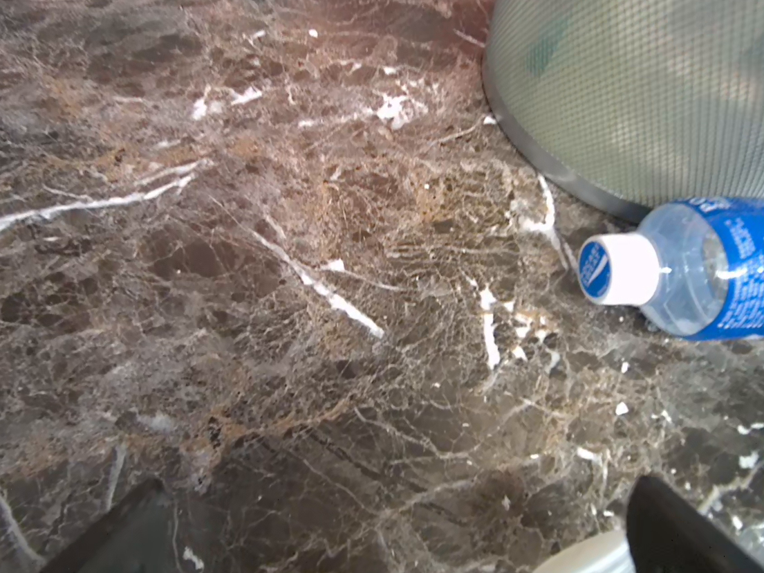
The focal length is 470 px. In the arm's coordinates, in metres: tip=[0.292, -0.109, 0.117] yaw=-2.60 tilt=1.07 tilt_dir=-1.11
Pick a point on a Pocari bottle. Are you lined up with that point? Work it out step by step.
Pocari bottle: pixel (728, 268)
Spot straight below the gripper: (353, 540)
Gap right in the picture ≈ 0.148 m
Gap up in the picture ≈ 0.086 m
Picture right, in the arm's axes = (cos(yaw), sin(yaw)) = (cos(-2.60), sin(-2.60)) = (-0.857, -0.516)
Picture up, in the arm's axes = (-sin(yaw), cos(yaw)) = (0.516, -0.857)
Move = gap right * picture right + gap up * picture up = 0.148 * (-0.857, -0.516) + 0.086 * (0.516, -0.857) = (-0.082, -0.150) m
Target = tip + move = (0.292, -0.109) + (-0.082, -0.150) = (0.210, -0.259) m
Distance to move = sqrt((-0.082)^2 + (-0.150)^2) = 0.171 m
Lined up (within 0.02 m)? 0.171 >= 0.02, so no
